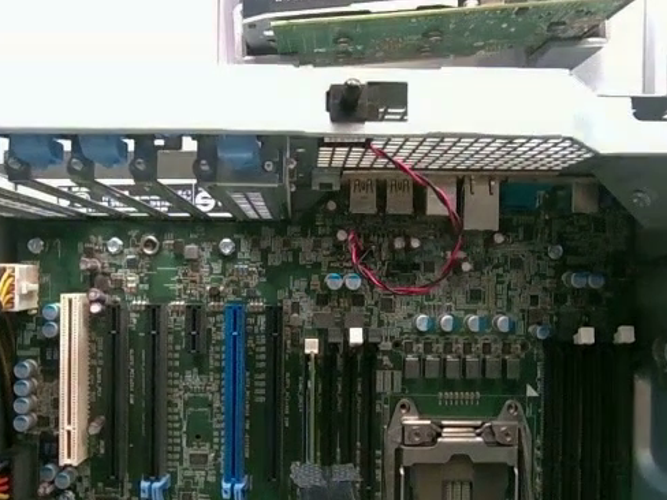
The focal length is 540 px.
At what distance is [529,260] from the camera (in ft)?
0.948

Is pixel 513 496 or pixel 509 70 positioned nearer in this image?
pixel 509 70

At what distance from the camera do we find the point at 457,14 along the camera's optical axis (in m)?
0.230

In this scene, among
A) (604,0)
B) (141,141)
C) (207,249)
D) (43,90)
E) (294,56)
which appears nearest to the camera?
(43,90)

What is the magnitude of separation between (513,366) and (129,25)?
275 millimetres

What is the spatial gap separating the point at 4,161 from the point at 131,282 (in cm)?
11.7

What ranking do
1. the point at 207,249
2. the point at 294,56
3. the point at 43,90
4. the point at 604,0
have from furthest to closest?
the point at 207,249 → the point at 294,56 → the point at 604,0 → the point at 43,90

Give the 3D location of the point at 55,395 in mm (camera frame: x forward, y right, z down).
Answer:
(269, -146, 76)

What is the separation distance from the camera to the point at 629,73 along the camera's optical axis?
1.033 feet

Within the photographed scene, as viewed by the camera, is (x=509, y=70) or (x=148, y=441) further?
(x=148, y=441)

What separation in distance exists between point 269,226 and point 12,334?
14.5 cm

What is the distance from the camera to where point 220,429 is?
27.3cm

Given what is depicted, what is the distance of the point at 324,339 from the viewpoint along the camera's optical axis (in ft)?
0.910

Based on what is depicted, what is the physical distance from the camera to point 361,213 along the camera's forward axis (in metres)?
0.283

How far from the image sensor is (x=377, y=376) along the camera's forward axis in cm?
27.9

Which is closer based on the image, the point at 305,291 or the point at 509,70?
the point at 509,70

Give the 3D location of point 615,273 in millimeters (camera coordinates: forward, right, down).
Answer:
(291, 148, 13)

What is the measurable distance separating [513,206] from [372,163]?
8.9 centimetres

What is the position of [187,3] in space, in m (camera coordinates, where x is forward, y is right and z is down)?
(0.297, -0.080, -0.135)

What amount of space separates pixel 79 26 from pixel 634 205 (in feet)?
0.954

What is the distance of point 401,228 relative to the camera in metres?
0.285

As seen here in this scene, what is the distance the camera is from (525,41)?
265 millimetres

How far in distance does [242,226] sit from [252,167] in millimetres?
112
